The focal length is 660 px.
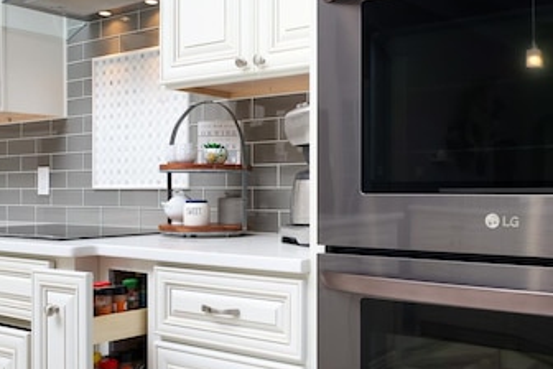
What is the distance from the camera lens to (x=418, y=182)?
114cm

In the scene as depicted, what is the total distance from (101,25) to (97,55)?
0.38ft

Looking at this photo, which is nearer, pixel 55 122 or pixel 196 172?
pixel 196 172

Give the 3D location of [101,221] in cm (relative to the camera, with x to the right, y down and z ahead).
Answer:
(-70, 15, 265)

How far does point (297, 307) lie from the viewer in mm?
1330

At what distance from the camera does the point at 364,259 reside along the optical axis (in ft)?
3.90

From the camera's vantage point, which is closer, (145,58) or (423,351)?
(423,351)

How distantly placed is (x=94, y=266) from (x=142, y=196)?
28.0 inches

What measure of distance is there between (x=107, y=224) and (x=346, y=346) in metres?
1.61

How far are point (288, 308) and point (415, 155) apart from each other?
0.42 m

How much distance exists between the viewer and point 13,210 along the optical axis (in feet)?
9.94

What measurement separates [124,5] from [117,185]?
2.21ft

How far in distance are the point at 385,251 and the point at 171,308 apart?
60cm

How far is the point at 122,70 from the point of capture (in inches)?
102

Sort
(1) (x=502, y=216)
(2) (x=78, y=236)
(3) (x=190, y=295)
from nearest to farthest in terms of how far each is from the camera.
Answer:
(1) (x=502, y=216) → (3) (x=190, y=295) → (2) (x=78, y=236)

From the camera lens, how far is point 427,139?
113cm

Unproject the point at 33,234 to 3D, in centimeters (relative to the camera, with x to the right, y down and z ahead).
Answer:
(-75, 16, 204)

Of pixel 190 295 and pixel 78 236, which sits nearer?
pixel 190 295

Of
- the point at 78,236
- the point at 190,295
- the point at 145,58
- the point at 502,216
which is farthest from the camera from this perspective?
the point at 145,58

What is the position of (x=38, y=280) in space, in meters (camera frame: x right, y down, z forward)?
(-0.53, 0.21, 1.47)

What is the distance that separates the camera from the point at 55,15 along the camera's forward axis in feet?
8.20

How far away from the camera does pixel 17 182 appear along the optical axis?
3.03 metres

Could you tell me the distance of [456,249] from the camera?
3.53 ft
